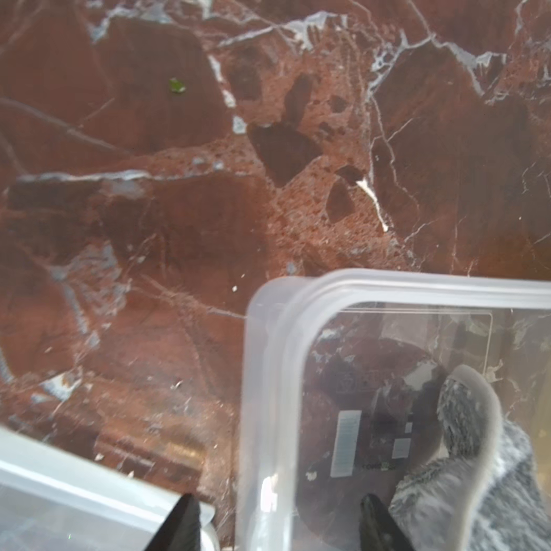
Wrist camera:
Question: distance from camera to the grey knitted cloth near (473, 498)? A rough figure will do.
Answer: About 13 centimeters.

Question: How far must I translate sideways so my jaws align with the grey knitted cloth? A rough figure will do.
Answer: 7 centimeters to the right.

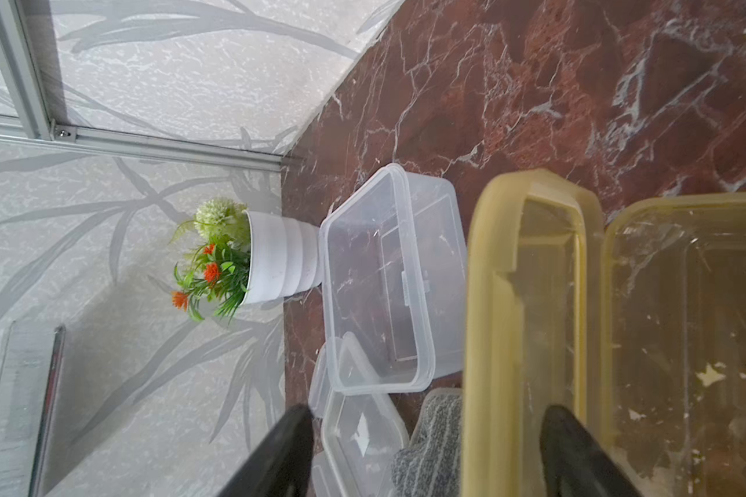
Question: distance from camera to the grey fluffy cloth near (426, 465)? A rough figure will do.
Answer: About 29 centimeters.

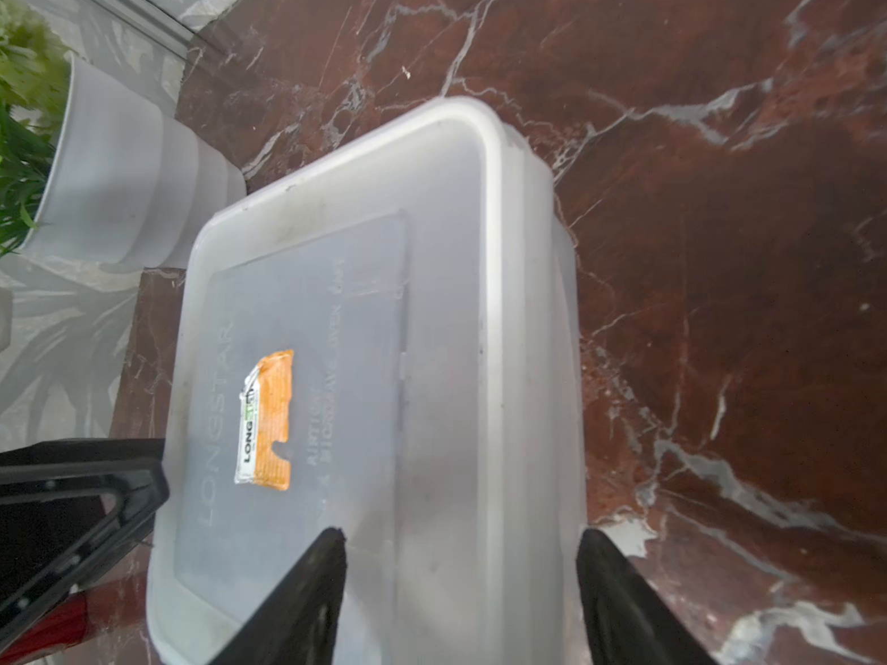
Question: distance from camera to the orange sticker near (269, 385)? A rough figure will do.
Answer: About 14 centimeters.

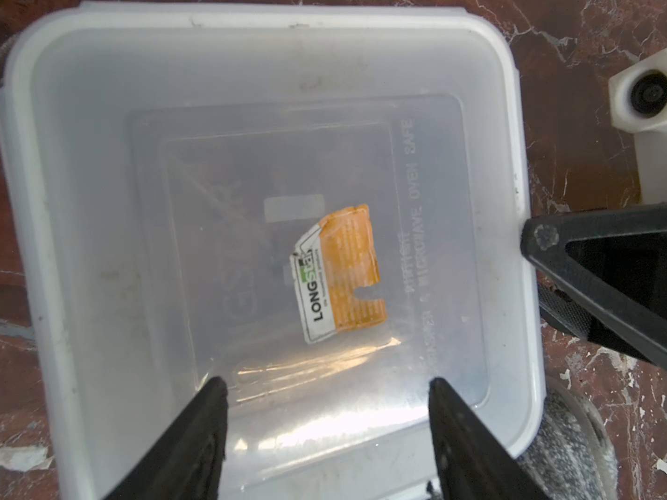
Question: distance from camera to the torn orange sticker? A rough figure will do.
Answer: About 14 centimeters.

